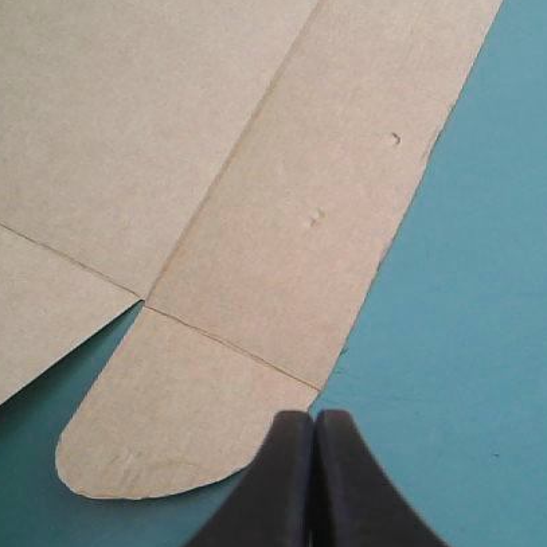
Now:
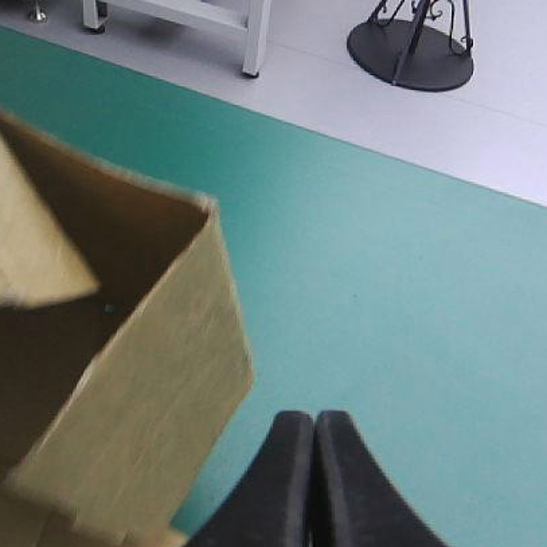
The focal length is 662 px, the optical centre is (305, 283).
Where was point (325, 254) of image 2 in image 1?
out of view
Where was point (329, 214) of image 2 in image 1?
out of view
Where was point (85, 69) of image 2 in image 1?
out of view
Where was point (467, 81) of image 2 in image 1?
out of view
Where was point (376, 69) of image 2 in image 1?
out of view
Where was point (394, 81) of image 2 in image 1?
out of view
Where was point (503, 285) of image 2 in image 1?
out of view
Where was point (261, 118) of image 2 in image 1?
out of view
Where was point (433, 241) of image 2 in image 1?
out of view
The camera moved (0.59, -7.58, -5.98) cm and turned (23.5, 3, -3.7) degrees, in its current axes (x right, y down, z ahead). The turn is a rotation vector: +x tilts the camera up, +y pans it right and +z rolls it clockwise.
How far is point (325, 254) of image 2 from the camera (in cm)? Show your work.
In image 1: out of view, so can't triangulate
Estimated depth: about 60.4 cm
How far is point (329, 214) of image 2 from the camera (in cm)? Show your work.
In image 1: out of view, so can't triangulate
Estimated depth: about 64.4 cm
